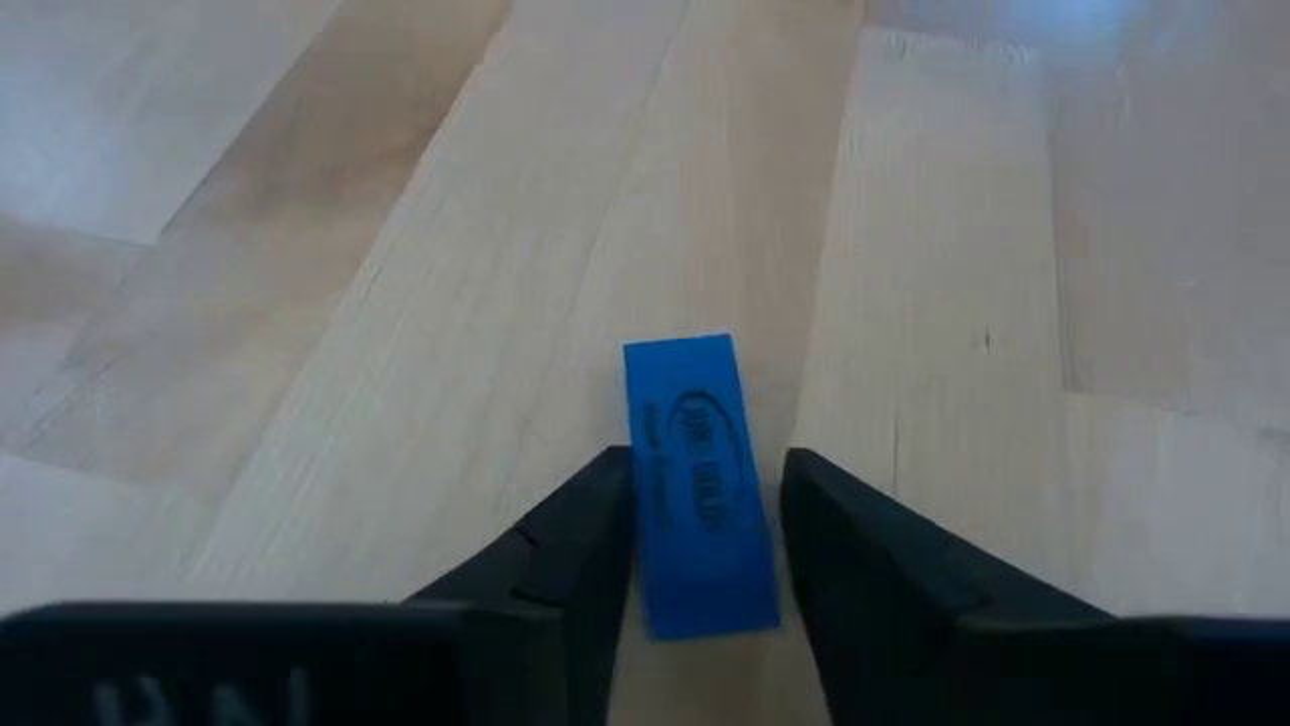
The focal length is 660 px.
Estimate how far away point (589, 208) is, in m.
0.141
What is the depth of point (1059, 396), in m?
0.117
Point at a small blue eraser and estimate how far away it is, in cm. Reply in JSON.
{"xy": [710, 593], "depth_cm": 9.7}
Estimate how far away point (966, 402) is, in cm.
11.6
